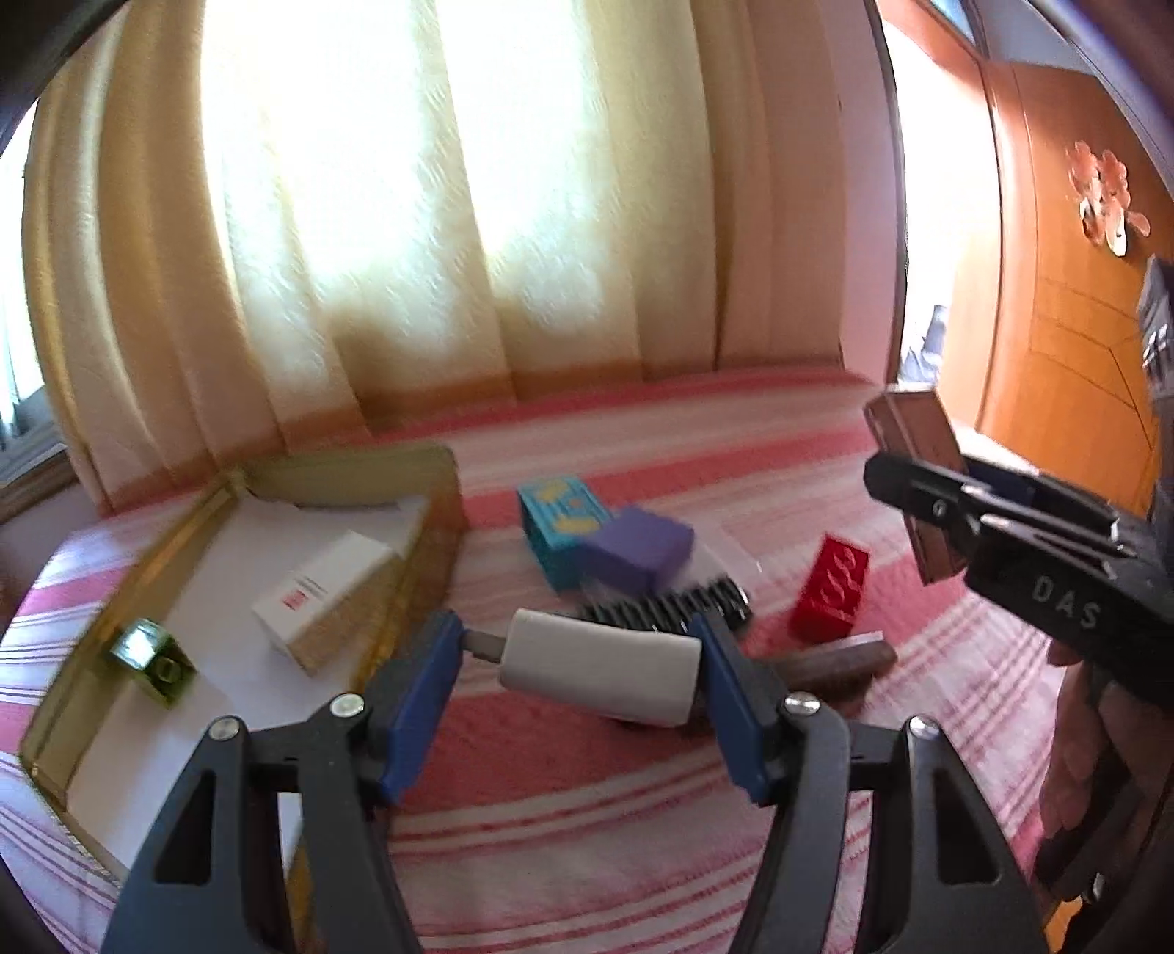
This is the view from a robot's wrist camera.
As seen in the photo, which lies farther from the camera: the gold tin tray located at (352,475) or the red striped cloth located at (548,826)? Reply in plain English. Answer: Measured from the camera, the farther of the gold tin tray located at (352,475) and the red striped cloth located at (548,826) is the gold tin tray.
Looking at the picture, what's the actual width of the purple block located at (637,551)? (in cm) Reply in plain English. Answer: The purple block located at (637,551) has a width of 4.1cm.
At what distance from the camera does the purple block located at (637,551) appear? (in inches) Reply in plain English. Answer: The purple block located at (637,551) appears at a camera distance of 7.3in.
